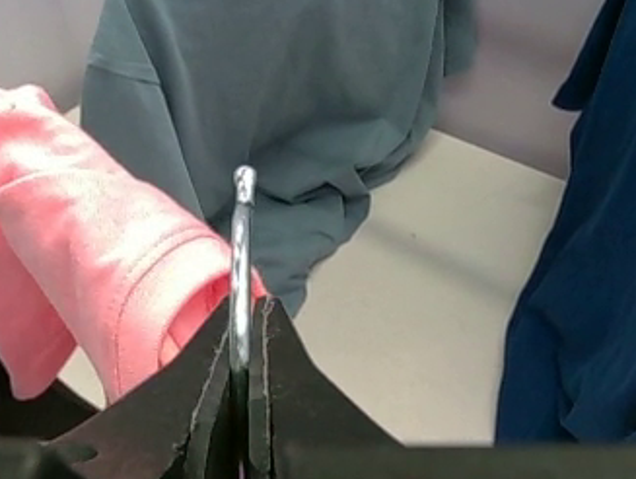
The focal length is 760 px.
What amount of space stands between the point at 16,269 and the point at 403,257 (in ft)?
1.927

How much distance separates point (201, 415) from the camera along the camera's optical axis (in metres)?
0.087

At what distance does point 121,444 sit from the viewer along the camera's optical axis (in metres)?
0.076

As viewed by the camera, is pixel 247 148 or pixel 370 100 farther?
pixel 370 100

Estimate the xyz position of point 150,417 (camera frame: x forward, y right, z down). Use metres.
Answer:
(0.085, -0.019, 0.020)

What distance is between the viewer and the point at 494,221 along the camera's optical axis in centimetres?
83.4

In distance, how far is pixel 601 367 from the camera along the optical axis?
20.94 inches

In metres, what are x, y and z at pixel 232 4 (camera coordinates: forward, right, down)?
(0.591, -0.067, -0.184)

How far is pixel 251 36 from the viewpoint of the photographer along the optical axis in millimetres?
632

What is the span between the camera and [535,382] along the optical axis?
0.644m

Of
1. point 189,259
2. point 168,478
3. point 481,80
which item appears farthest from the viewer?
point 481,80

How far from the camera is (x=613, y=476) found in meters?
0.033

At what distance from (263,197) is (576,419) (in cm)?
41.1

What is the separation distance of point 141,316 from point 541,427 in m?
0.494

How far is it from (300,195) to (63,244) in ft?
2.027

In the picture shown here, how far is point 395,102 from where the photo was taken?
83.4 centimetres

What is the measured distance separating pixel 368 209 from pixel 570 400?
337 mm

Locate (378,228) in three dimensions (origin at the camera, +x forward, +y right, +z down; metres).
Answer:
(0.836, 0.065, -0.012)

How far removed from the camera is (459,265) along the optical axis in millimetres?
792

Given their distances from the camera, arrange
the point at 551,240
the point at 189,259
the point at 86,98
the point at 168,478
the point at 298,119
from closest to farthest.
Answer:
the point at 168,478 → the point at 189,259 → the point at 86,98 → the point at 551,240 → the point at 298,119

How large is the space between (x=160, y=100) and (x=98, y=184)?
35.5cm

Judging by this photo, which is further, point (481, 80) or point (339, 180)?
point (481, 80)

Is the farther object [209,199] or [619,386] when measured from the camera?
[209,199]
